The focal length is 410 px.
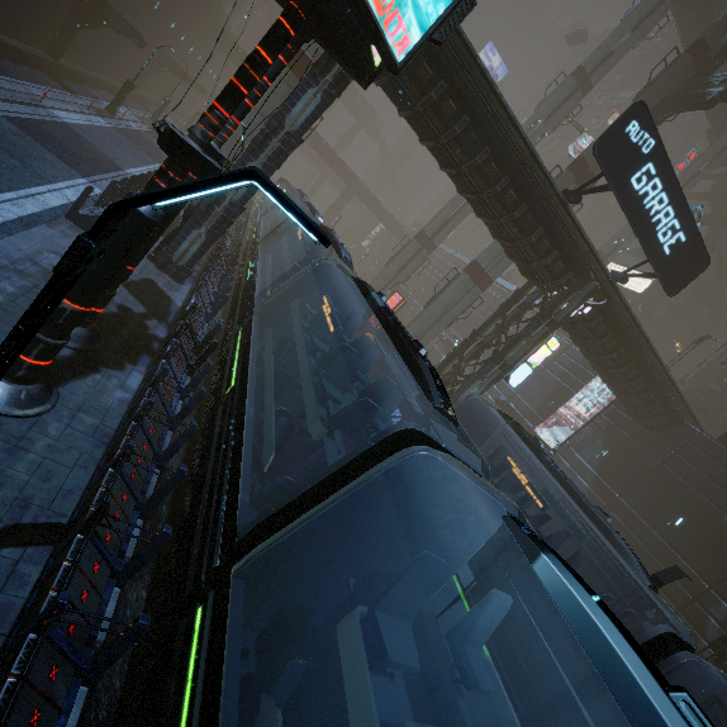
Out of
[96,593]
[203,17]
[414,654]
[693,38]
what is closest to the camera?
[414,654]

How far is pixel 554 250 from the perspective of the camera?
16.9 m

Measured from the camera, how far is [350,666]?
323 centimetres

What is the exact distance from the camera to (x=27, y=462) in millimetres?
6196

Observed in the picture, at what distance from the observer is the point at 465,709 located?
4.09 meters

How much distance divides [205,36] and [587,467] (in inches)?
2485

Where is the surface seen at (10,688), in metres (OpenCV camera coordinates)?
(-3.20, 2.96, 3.79)

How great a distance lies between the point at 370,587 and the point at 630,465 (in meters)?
26.3

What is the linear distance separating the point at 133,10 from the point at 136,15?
1001 millimetres

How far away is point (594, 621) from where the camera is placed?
295 centimetres

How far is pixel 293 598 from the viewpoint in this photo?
5.08 metres

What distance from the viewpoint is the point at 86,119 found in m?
21.7

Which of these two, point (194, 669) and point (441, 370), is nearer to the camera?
point (194, 669)

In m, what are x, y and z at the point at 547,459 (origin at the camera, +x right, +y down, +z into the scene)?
(5.22, 2.70, 11.29)

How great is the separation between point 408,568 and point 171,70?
52.5 m

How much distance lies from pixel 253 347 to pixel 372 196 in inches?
2628

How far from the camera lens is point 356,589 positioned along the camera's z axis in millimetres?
4234

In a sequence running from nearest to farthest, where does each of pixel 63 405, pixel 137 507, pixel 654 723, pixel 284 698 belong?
pixel 654 723
pixel 284 698
pixel 137 507
pixel 63 405

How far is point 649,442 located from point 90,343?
29211mm

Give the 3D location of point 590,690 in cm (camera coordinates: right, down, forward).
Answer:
(437, 628, 766)

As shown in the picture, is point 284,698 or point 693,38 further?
point 693,38

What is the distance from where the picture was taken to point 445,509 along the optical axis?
4.89 metres

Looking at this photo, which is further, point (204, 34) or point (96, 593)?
point (204, 34)
